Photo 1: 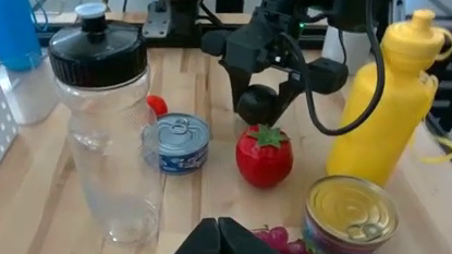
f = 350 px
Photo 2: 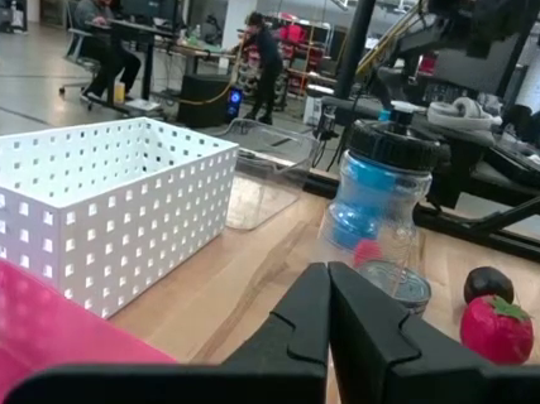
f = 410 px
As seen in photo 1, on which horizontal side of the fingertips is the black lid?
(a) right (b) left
b
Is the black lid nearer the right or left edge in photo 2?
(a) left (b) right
b
